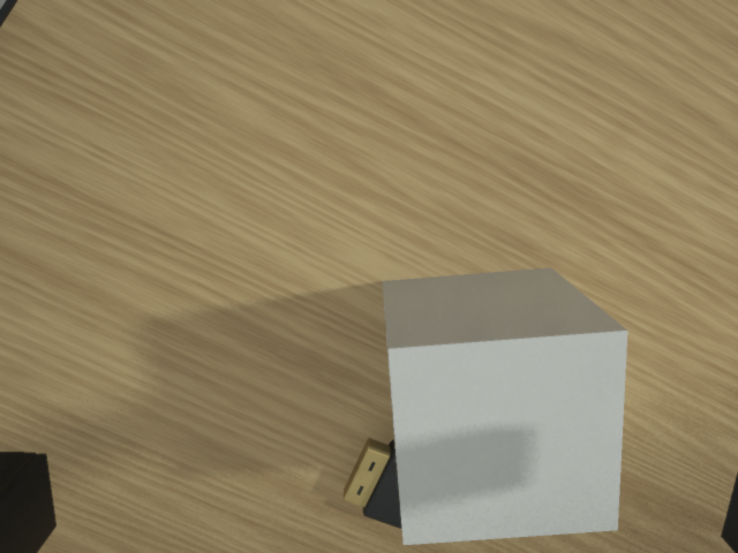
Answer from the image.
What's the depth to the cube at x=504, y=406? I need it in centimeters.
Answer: It's about 10.7 centimetres away.
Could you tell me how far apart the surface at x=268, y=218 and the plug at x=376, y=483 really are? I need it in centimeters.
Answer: Just about 7.9 centimetres.
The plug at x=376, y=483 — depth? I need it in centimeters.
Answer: 15.6 centimetres.
